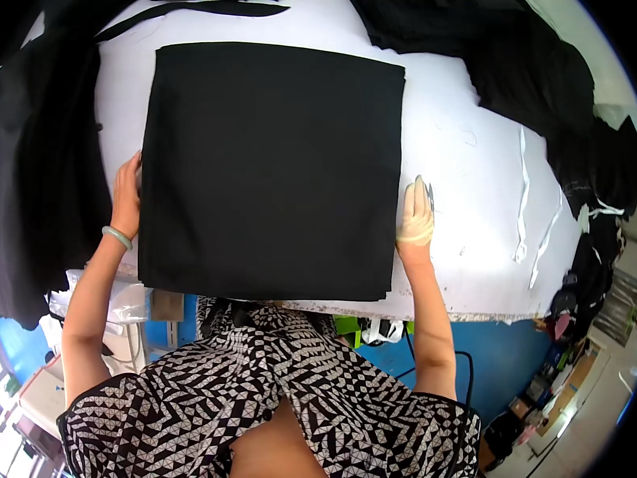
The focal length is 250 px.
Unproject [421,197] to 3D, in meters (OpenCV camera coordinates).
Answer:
(0.194, -0.078, 0.427)

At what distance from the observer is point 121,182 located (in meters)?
0.312

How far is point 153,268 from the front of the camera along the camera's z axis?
1.228 ft

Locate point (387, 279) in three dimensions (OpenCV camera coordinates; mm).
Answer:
(140, 80, 475)

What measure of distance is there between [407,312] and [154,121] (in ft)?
2.322

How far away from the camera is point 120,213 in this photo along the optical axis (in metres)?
0.317

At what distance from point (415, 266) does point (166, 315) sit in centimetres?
141.5

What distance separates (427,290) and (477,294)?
0.404 meters

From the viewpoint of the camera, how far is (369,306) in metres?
0.563

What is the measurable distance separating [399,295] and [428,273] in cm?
15.2

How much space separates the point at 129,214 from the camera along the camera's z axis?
12.66 inches

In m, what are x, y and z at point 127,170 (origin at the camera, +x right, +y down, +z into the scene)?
(-0.321, -0.120, 0.309)

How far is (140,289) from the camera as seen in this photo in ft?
1.640

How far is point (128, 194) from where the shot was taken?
1.031 feet

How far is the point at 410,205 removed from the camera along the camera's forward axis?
1.401ft

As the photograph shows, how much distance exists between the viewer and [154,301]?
1.138 meters
